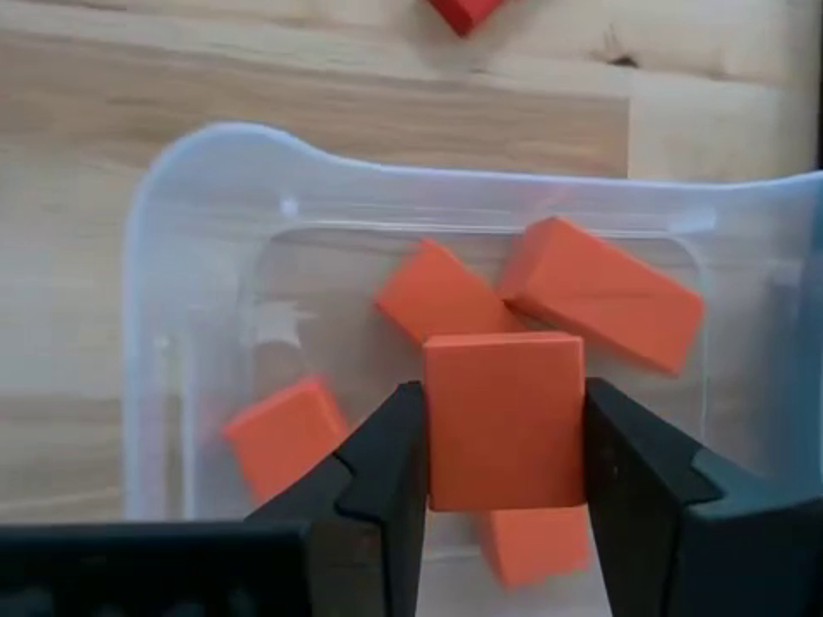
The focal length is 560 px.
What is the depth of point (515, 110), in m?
0.206
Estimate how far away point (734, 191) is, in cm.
22.6
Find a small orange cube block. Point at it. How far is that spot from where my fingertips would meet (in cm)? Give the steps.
Where the fingertips would meet: pixel (501, 404), depth ≈ 10.9 cm
Small orange cube block: pixel (578, 283), depth ≈ 17.5 cm
Forward = object depth - fingertip depth = 17.5 - 10.9 = 6.6 cm
Right of the fingertips ≈ 3.1 cm
Down from the fingertips ≈ -2.7 cm
Straight-line distance = sqrt(forward^2 + right^2 + down^2) = sqrt(6.6^2 + 3.1^2 + (-2.7)^2) = 7.8 cm
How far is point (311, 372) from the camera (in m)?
0.192
